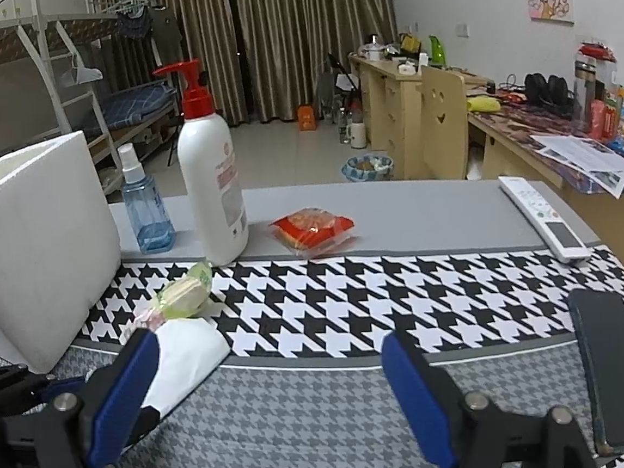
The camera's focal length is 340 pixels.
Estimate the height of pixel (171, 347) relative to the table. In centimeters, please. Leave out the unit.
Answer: 2.0
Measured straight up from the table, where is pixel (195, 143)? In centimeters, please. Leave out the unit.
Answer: 12.8
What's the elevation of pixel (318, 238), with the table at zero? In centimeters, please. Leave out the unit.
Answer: 2.0
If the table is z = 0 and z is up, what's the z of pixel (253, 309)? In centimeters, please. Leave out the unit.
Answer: 0.0
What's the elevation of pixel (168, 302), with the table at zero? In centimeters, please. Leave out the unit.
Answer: 3.5
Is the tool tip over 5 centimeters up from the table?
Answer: yes
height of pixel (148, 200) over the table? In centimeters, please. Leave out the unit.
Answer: 6.1
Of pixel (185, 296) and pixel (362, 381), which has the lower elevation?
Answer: pixel (362, 381)
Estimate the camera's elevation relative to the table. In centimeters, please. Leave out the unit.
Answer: 20.6
